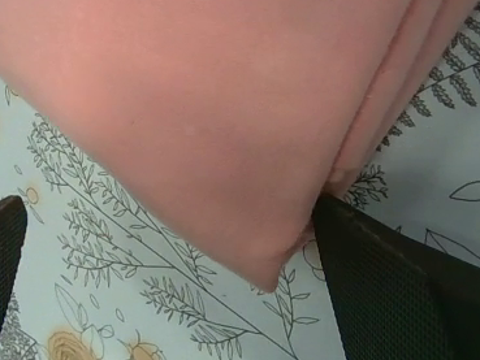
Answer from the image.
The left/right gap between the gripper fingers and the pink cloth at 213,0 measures 1 centimeter to the right.
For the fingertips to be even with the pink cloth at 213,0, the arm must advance 4 centimeters.
